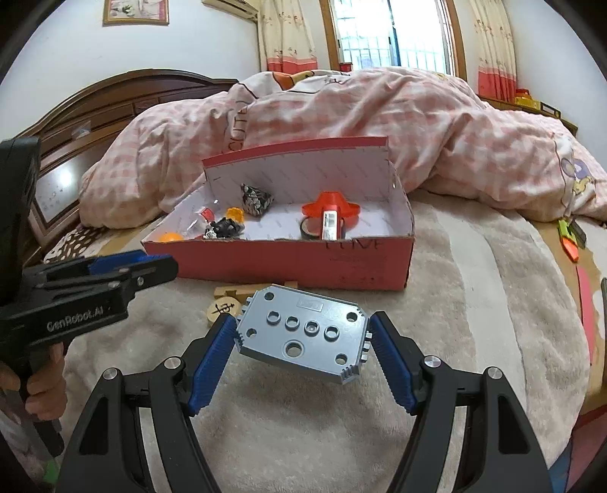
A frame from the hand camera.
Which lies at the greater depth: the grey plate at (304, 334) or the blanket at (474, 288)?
blanket
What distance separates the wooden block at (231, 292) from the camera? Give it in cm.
19.5
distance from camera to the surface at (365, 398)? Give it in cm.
11.9
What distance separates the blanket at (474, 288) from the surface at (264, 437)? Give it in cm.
19.7
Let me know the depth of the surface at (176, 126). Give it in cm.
33.3
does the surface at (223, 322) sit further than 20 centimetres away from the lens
No.
